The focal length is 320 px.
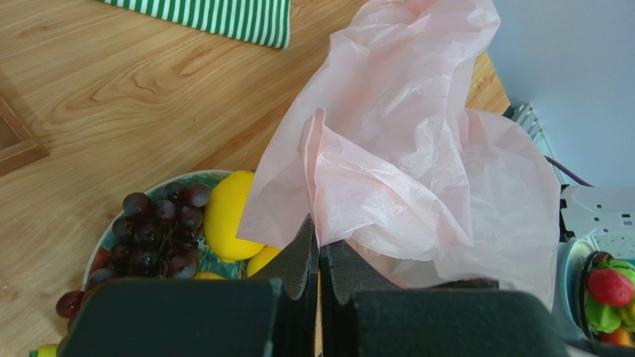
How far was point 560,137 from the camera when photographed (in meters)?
0.73

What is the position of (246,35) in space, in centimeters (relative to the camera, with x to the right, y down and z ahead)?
(-8.7, -16.8, 36.9)

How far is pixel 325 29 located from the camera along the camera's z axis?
0.44 metres

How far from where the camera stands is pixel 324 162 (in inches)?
4.82

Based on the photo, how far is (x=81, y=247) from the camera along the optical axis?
0.924ft

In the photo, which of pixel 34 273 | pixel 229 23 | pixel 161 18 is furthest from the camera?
pixel 229 23

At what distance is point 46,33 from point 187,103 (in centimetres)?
12.5

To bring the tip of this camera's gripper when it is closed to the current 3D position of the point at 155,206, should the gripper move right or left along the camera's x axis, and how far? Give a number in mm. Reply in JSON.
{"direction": "left", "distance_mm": 135}

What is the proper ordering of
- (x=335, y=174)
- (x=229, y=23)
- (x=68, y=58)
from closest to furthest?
1. (x=335, y=174)
2. (x=68, y=58)
3. (x=229, y=23)

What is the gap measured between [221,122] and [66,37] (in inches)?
5.93

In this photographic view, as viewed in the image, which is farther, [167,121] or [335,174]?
[167,121]

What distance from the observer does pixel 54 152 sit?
10.87 inches

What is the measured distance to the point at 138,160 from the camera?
0.31 meters

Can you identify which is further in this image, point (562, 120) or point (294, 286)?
point (562, 120)

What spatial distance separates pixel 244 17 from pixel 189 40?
6.9cm

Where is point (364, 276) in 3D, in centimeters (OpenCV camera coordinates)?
(1.1, 2.5, 8.3)

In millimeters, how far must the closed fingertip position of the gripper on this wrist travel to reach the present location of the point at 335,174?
34

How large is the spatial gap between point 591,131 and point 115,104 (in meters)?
0.85

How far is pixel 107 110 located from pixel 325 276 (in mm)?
307

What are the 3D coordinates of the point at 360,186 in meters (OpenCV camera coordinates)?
(0.015, 0.002, 0.127)

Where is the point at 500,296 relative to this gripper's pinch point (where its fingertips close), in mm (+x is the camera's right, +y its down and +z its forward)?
(20, -7, -115)

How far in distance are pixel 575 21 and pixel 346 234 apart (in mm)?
692

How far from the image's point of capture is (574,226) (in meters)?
0.43

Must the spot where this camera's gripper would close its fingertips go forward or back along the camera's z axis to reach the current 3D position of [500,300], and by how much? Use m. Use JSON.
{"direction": "back", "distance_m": 0.116}

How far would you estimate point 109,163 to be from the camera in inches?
11.68

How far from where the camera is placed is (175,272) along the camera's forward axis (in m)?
0.24
